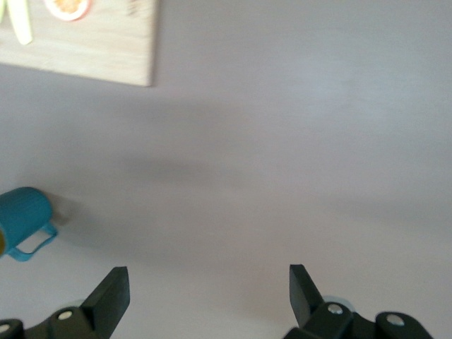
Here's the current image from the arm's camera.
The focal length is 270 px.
Along the tool axis, the handle at (49,229) sits beyond the tool tip by 0.28 meters.
The off-center distance of the teal cup from the gripper centerline is 0.29 meters left.
Looking down the gripper's axis, the fingertips are behind the teal cup by 0.24 meters.
The side of the gripper that the handle at (49,229) is on is the left.
